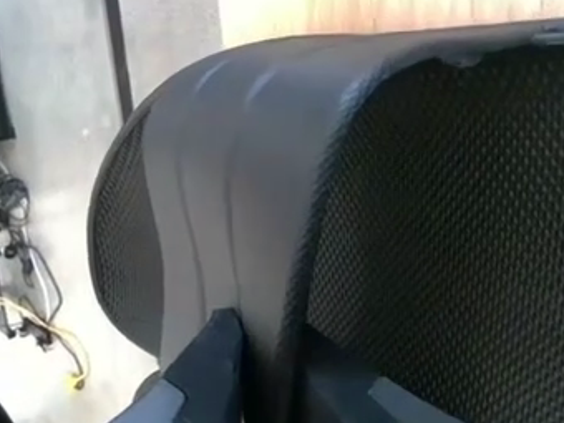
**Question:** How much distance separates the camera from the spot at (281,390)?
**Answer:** The camera is 0.3 feet from the spot at (281,390).

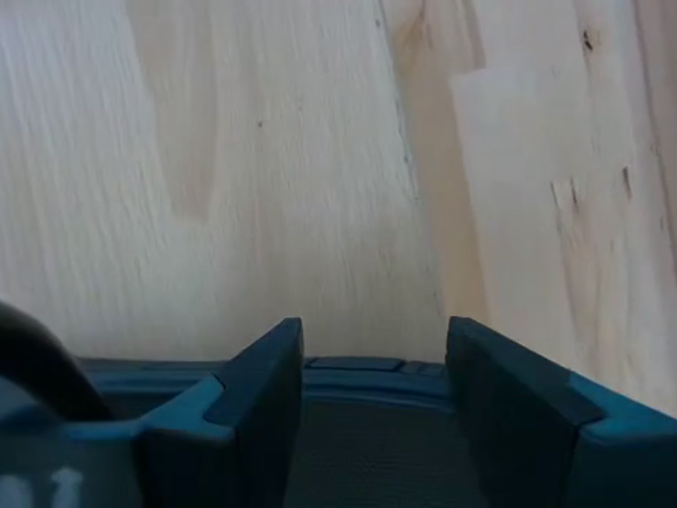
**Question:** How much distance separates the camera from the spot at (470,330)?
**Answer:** The camera is 0.3 feet from the spot at (470,330).

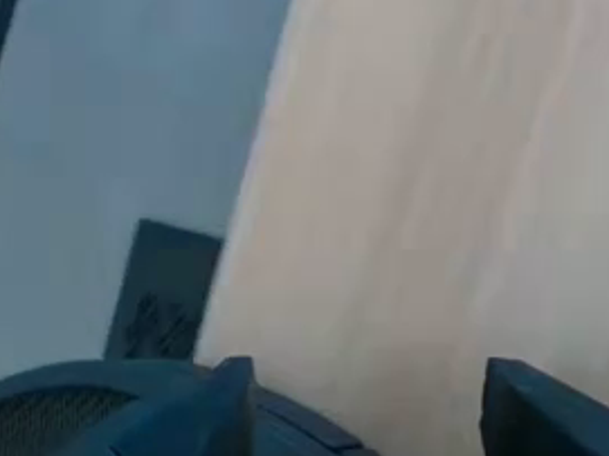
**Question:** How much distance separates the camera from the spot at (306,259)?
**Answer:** The camera is 0.5 feet from the spot at (306,259).

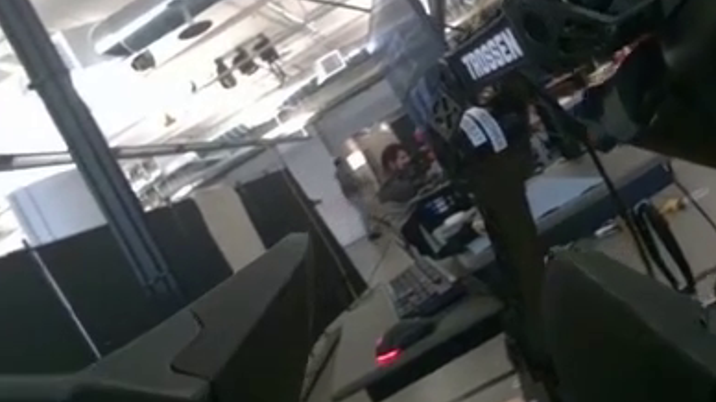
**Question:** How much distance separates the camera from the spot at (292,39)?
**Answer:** The camera is 15.1 feet from the spot at (292,39).

